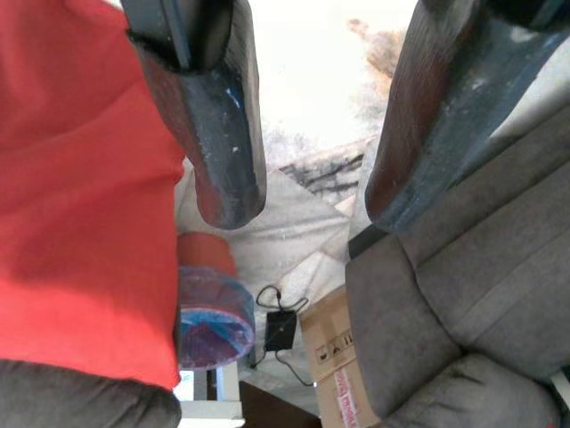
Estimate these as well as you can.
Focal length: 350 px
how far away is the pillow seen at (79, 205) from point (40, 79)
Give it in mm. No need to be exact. 194 mm
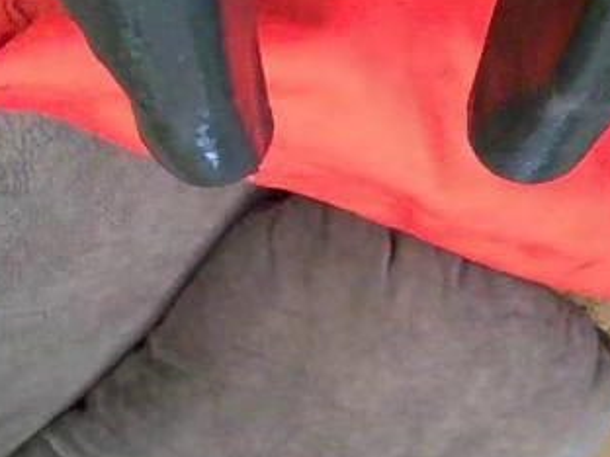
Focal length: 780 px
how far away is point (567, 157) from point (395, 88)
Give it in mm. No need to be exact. 154 mm
